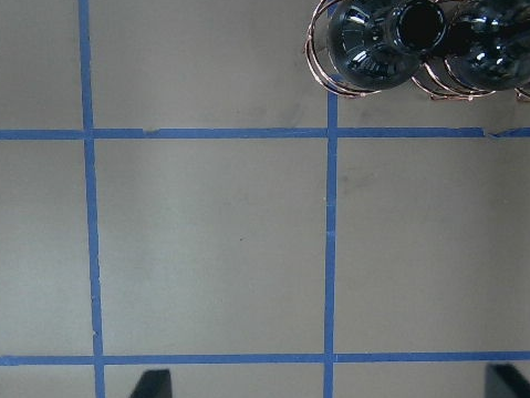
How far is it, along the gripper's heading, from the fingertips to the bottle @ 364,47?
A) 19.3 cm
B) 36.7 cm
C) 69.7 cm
A
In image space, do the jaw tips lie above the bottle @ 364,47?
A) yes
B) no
B
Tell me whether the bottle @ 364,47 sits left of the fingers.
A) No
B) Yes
A
